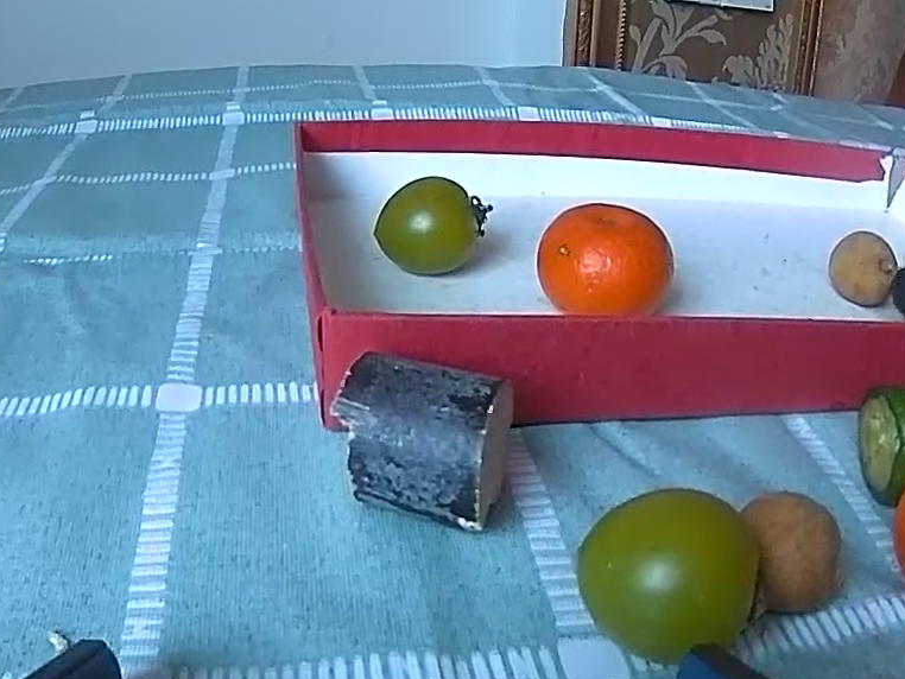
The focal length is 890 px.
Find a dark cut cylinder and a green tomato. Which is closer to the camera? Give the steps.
Dark cut cylinder: pixel (429, 429), depth ≈ 18.6 cm
Green tomato: pixel (666, 568), depth ≈ 15.5 cm
Comparison: 15.5 < 18.6
Closer: green tomato
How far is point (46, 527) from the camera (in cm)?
19.7
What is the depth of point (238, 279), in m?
0.313
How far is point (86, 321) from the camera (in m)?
0.283
